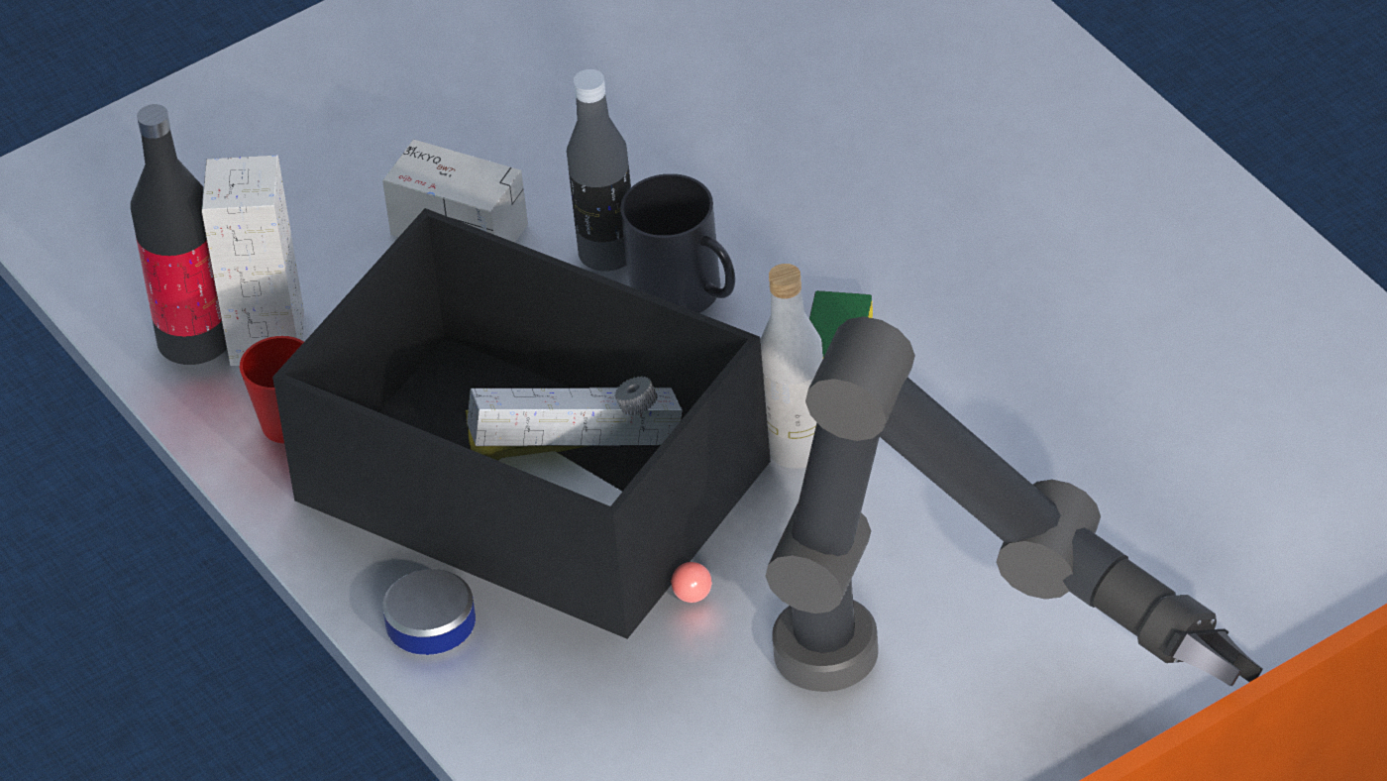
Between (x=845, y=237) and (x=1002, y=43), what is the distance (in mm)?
326

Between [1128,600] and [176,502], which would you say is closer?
[1128,600]

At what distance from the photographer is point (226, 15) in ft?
22.639

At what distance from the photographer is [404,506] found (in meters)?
5.116

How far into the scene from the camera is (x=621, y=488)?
5.191 meters

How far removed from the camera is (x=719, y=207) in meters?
5.461

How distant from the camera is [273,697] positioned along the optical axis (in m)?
6.076

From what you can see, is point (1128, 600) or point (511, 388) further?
point (511, 388)

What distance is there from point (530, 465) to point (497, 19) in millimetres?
692

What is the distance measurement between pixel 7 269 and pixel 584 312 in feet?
2.136

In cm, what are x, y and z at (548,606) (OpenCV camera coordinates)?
(-13.7, 20.3, 509.3)

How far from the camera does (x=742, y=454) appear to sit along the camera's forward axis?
5.143m

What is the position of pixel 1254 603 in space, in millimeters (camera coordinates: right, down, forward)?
(523, 198, 5036)

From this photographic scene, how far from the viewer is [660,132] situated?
5.545m

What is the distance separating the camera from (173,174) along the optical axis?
5205mm

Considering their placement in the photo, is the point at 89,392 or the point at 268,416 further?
the point at 89,392

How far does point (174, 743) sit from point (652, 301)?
45.70 inches
